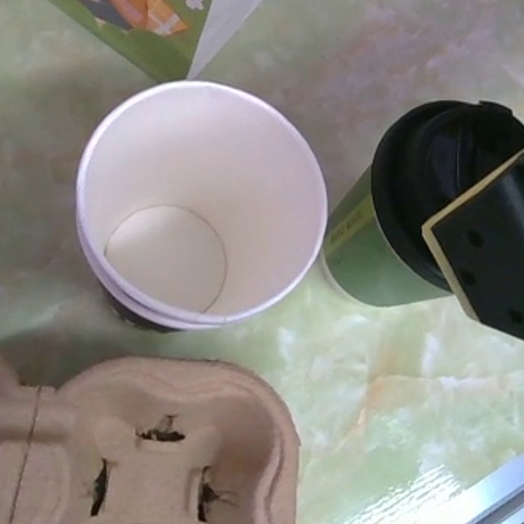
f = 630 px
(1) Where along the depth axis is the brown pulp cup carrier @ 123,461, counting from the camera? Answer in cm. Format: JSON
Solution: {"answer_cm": 27.4}
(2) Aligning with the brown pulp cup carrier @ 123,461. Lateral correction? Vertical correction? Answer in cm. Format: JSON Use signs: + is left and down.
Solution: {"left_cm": 7.3, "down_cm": 16.5}
